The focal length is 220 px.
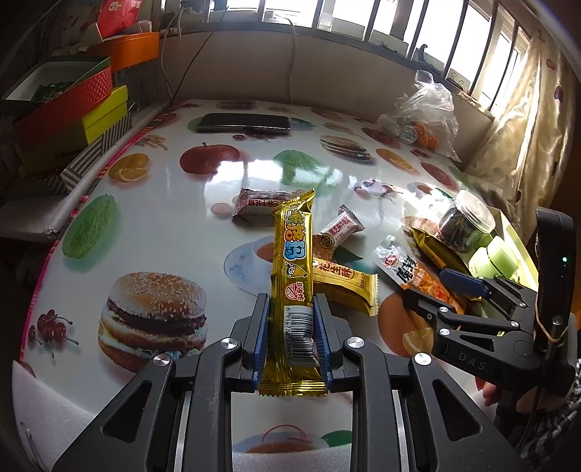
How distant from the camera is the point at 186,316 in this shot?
145 millimetres

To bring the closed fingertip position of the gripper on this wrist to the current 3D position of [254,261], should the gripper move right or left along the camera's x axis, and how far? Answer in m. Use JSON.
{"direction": "left", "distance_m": 0.028}

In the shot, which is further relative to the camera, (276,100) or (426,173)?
(276,100)

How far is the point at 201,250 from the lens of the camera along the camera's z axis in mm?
181

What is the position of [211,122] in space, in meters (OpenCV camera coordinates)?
(-0.135, -0.212, 0.332)

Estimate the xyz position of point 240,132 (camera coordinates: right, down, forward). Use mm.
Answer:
(-80, -183, 330)

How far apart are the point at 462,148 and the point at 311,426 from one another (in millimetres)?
920

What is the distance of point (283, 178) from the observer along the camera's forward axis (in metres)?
0.262

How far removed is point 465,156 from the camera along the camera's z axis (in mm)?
604

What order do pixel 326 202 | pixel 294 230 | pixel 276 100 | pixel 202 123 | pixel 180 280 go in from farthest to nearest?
1. pixel 276 100
2. pixel 202 123
3. pixel 326 202
4. pixel 180 280
5. pixel 294 230

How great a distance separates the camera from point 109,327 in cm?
12.2

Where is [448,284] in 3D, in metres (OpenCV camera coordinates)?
(0.163, 0.041, 0.183)

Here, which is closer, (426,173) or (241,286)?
(241,286)

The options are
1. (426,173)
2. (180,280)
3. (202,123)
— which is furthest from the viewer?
(426,173)

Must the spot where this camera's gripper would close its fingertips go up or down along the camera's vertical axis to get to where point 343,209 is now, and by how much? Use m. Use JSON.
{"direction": "up", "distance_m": 0.070}

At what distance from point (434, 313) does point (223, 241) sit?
0.184 meters

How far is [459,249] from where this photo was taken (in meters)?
0.236

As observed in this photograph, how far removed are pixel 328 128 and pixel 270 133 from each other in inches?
5.27

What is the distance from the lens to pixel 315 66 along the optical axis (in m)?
0.433

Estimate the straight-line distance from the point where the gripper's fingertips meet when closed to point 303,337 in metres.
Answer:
0.033

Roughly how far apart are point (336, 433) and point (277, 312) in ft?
0.328

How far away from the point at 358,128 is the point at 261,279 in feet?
1.429

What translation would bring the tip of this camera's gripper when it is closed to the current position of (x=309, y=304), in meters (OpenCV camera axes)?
(0.011, -0.004, -0.020)

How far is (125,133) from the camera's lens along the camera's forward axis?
31.7 cm

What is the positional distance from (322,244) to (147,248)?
15.6 cm

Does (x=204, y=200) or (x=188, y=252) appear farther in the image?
(x=204, y=200)

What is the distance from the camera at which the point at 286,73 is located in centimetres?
44.4
